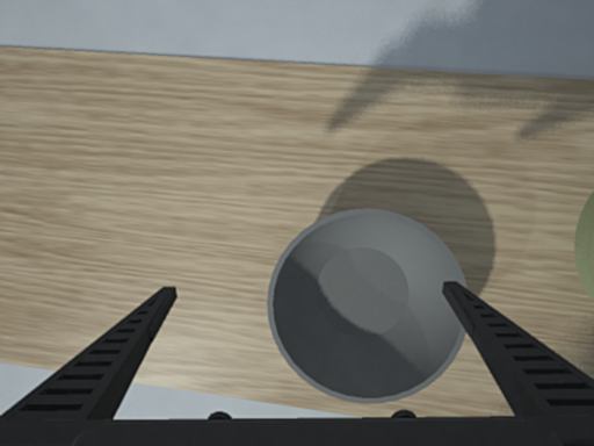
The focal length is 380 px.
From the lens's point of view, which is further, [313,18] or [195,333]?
[195,333]

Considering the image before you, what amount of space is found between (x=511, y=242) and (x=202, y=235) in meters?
0.18

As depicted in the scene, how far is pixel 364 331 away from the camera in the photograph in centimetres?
22.3

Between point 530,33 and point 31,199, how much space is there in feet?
1.02

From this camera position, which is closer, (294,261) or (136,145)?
(294,261)

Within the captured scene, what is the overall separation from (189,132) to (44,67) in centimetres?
10.1

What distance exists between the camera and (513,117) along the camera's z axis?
8.17 inches

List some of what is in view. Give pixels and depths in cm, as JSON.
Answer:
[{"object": "bowl", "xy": [366, 306], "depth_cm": 22.1}]

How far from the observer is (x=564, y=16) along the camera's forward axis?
20.2cm

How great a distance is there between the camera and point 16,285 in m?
0.25

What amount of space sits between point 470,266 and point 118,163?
0.719 feet

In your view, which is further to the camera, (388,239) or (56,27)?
(56,27)

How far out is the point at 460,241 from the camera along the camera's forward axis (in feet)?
0.71

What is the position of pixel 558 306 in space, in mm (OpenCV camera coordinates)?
(147, 47, 213)

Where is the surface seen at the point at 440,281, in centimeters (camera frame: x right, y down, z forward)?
(7.6, 3.1, 20.2)

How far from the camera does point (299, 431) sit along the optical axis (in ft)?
0.20

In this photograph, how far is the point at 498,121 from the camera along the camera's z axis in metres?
0.21

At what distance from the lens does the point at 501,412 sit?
0.22 metres
